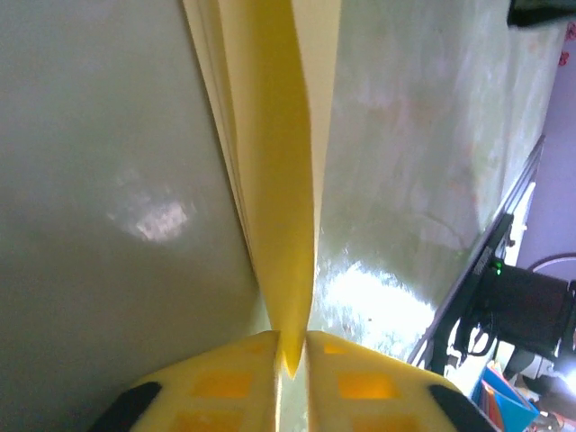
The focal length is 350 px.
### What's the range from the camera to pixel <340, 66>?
About 9.2 centimeters

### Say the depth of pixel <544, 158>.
About 53.1 centimeters

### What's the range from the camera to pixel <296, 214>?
About 8.3 centimeters

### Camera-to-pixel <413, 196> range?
About 15.7 centimeters

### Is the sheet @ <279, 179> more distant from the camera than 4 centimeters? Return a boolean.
True

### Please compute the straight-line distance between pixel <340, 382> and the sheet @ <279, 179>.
About 4.3 centimeters

